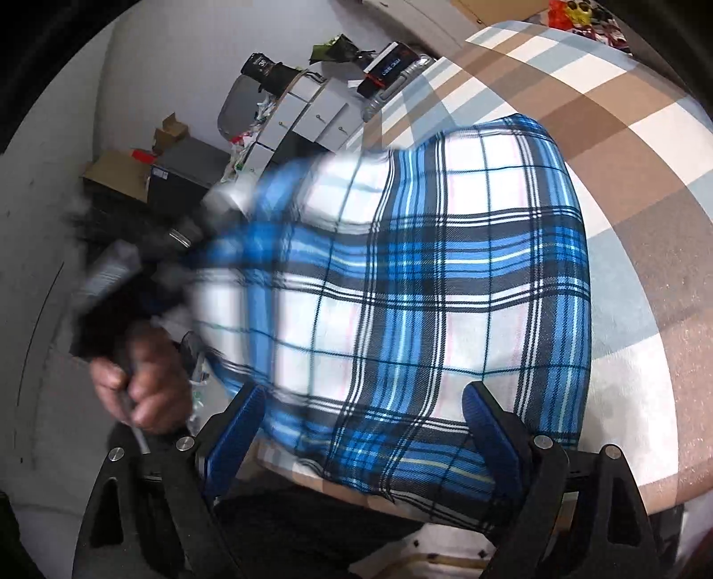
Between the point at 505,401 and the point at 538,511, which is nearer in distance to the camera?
the point at 538,511

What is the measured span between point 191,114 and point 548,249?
2590 mm

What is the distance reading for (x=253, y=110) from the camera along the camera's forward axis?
1.550m

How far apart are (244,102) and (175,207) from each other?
3.261 ft

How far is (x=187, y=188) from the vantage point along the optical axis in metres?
1.590

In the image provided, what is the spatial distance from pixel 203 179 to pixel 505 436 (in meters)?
2.223

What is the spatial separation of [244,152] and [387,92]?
3.453 feet

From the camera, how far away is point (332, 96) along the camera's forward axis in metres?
1.196

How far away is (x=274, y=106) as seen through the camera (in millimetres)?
1264

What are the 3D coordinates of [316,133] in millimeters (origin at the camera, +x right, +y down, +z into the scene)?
(-288, -1058, 1401)

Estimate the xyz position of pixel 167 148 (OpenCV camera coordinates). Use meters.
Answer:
(-1.654, -1.350, 1.562)

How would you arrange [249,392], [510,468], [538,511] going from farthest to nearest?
[249,392] → [510,468] → [538,511]

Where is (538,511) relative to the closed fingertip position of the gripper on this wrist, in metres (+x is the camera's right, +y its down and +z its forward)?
(0.037, 0.008, -0.092)

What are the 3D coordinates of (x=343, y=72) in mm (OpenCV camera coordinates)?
(-125, -1493, 1254)

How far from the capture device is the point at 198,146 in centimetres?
168.1

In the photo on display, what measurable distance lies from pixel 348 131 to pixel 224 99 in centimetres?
113.2

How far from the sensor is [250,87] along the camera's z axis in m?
1.369

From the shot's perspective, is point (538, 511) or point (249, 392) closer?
point (538, 511)

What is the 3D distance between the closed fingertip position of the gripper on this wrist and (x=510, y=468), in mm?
80

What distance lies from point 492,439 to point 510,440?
10mm

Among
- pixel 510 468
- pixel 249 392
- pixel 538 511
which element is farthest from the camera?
pixel 249 392

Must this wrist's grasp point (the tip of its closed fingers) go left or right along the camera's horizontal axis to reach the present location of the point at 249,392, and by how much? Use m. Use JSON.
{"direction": "left", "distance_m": 0.044}

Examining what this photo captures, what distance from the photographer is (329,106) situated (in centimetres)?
124.7

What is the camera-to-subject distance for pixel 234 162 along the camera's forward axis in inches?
62.63

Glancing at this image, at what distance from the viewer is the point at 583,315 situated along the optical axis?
4.05 inches
